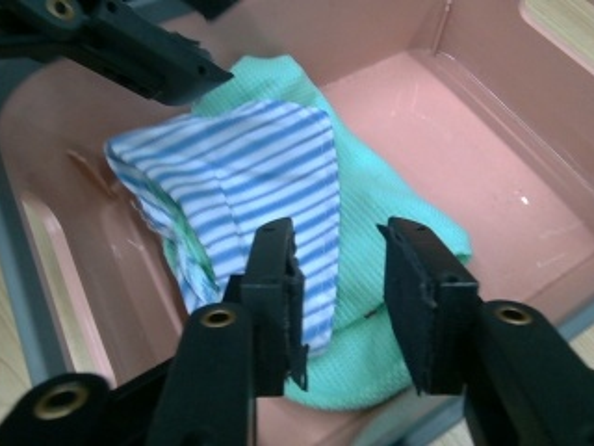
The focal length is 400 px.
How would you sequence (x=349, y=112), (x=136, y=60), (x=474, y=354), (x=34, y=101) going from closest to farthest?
(x=474, y=354) < (x=136, y=60) < (x=34, y=101) < (x=349, y=112)

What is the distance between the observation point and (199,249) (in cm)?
18.4

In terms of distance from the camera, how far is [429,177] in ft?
0.756

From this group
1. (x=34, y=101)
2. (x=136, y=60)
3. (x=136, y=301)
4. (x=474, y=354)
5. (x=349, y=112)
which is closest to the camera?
(x=474, y=354)

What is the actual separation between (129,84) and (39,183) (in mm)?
76

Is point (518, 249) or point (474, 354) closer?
point (474, 354)

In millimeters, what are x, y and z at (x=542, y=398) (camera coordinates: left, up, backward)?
(-32, -23, -51)

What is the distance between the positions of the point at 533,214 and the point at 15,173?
0.243m

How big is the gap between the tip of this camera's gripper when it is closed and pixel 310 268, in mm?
72

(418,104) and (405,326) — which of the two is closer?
(405,326)

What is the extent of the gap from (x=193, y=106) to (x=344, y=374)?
0.490 ft

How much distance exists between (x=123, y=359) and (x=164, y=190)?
73 millimetres

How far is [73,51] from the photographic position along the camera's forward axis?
0.108 meters

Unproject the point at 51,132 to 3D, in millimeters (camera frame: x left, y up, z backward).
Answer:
(112, 41, -185)

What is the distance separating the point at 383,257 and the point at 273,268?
0.358 ft

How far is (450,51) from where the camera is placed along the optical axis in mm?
271

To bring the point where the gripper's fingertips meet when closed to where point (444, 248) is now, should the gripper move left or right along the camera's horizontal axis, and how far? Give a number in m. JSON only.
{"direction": "right", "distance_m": 0.020}

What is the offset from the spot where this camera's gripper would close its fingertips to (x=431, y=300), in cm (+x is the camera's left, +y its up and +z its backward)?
(-1.3, -0.8, 3.9)

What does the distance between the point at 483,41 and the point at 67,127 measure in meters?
0.240

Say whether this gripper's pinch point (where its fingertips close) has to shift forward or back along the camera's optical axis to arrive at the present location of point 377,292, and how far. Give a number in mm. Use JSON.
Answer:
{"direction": "forward", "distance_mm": 64}

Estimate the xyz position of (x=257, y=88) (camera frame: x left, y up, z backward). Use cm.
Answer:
(2.0, 6.8, -20.6)

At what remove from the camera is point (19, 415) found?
0.054 meters

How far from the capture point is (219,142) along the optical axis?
198mm

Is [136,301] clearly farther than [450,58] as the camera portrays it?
No

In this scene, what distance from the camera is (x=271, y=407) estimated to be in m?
0.178

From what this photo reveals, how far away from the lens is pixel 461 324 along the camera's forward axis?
0.238 feet

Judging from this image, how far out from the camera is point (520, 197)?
223mm
